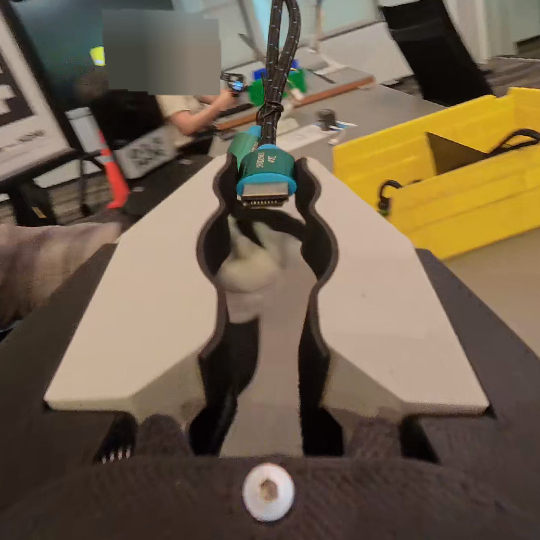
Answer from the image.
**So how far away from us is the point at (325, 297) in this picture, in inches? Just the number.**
3.3

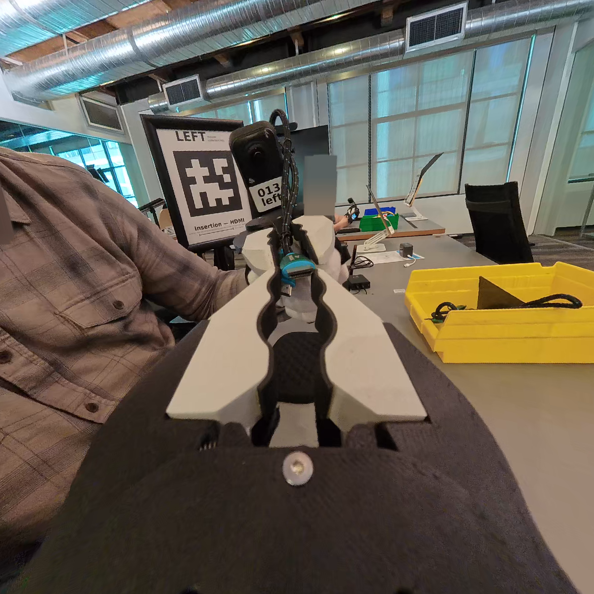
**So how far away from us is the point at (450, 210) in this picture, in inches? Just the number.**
178.6

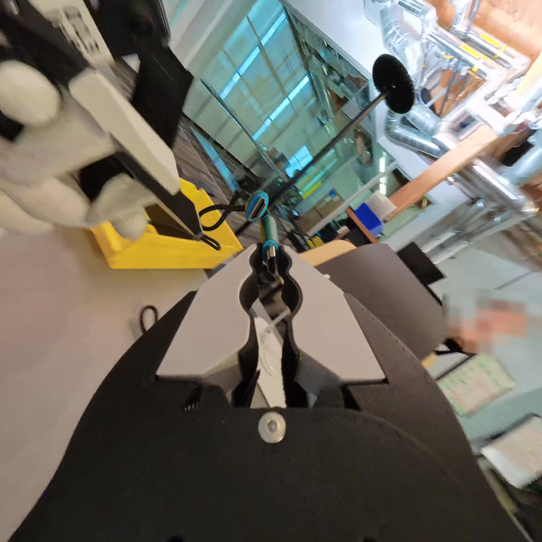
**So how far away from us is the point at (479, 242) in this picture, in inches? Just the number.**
145.1

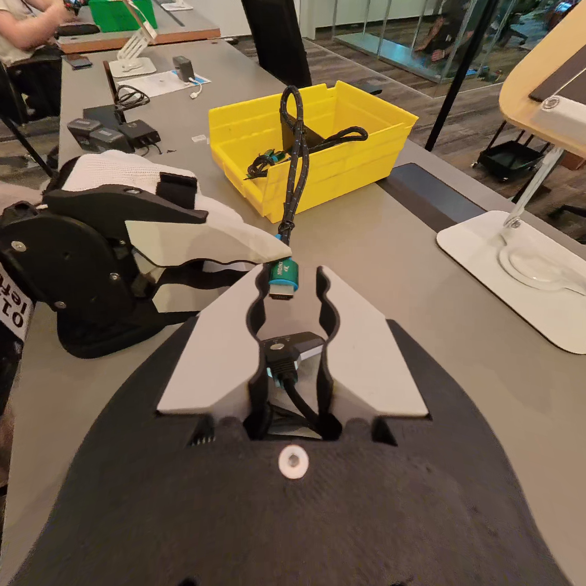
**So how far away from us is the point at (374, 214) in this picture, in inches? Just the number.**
16.6

